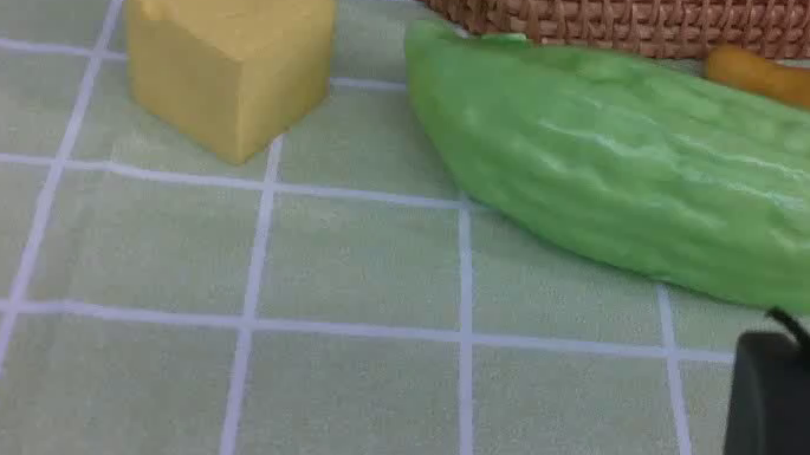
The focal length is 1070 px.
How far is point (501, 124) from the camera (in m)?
0.241
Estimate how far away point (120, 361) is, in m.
0.218
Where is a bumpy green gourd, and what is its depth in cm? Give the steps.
Position in the image: (714, 190)
Edges: (624, 268), (684, 74)
Apparent size = √((684 - 624)² + (268 - 74)²) = 203 px
Physical size ≈ 4.8 cm
Distance = focal length × physical size / apparent size = 1070 × 4.8 / 203 = 25.3 cm
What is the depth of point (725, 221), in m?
0.235
